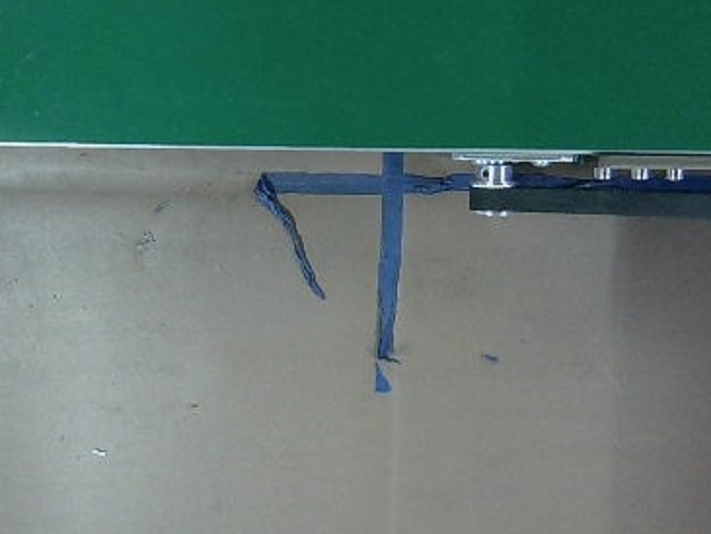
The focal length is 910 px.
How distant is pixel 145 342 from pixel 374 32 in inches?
7.36

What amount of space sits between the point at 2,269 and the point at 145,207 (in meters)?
0.076

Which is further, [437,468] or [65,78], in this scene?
[437,468]

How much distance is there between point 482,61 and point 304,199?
11.4 centimetres

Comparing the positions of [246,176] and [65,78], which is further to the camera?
[246,176]

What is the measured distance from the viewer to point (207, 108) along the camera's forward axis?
352mm

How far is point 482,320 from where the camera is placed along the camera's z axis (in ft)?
1.458

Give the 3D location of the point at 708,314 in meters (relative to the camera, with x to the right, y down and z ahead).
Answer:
(0.168, 0.023, 0.451)

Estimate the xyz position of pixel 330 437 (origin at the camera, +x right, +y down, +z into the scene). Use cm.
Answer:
(-1.3, 8.4, 44.7)

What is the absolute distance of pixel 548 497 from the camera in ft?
1.506

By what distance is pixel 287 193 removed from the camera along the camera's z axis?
1.408ft

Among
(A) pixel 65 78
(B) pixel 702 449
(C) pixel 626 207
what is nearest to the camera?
(A) pixel 65 78

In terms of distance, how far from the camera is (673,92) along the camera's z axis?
1.196 ft

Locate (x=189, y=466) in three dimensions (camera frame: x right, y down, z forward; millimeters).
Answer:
(-82, 99, 444)

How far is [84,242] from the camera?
16.75 inches

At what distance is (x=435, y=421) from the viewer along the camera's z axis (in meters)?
0.450

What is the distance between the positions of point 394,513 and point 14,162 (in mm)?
252

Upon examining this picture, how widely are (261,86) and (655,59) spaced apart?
0.153 m

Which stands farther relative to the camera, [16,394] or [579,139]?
[16,394]

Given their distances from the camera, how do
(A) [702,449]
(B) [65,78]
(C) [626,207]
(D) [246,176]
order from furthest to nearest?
(A) [702,449] → (D) [246,176] → (C) [626,207] → (B) [65,78]

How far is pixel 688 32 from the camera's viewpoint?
362 millimetres

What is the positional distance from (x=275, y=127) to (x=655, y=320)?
0.703 feet

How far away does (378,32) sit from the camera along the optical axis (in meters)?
0.353
